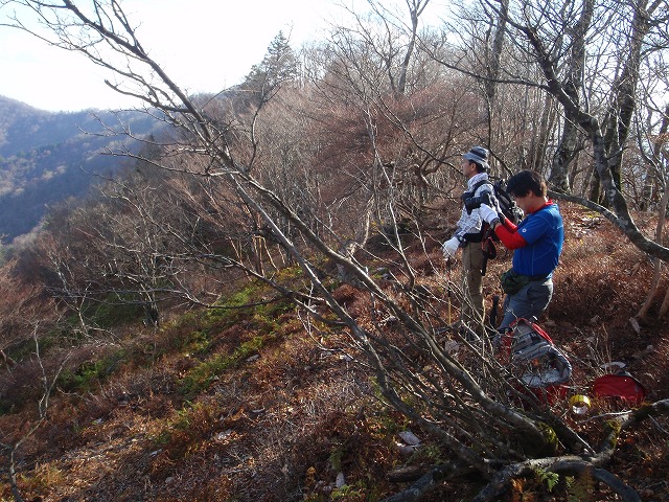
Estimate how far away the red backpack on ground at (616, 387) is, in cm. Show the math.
Endpoints: (593, 382), (646, 392)
Physical size ≈ 37.3 cm
Size in pixels = √((646 − 593)² + (392 − 382)²) = 54 px
Focal length ≈ 420 px
Distance from the camera = focal length × physical size ÷ size in pixels = 420 × 37.3 ÷ 54 = 290.1 cm
